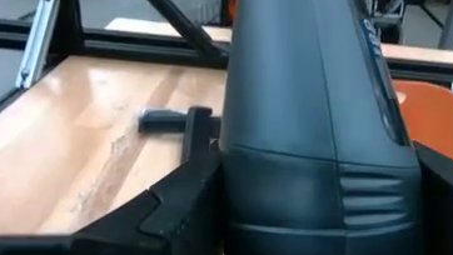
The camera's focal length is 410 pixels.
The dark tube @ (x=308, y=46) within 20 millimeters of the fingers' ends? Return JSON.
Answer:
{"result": false}
